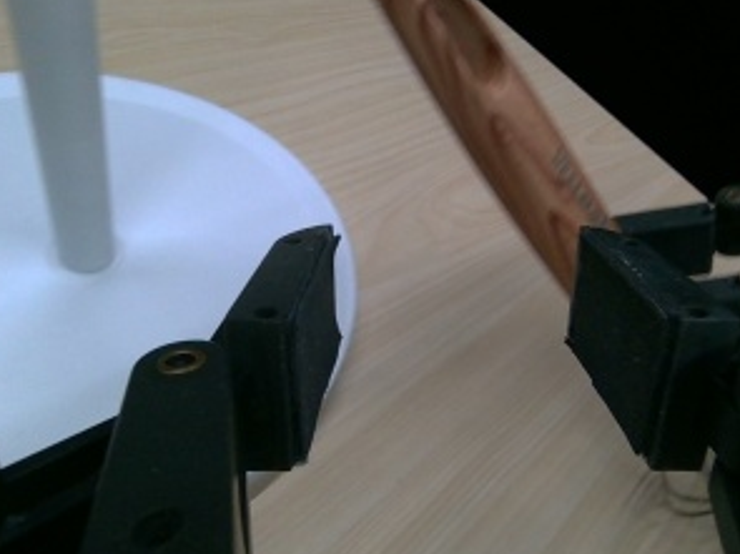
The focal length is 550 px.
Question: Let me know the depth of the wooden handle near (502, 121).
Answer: Roughly 121 millimeters

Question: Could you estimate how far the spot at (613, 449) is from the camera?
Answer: Roughly 243 millimeters

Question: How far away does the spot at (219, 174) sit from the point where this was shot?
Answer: Roughly 256 millimeters

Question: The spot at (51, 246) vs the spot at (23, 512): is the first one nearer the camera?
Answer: No

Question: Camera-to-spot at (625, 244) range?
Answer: Roughly 95 millimeters

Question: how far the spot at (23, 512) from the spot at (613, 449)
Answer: Roughly 239 millimeters

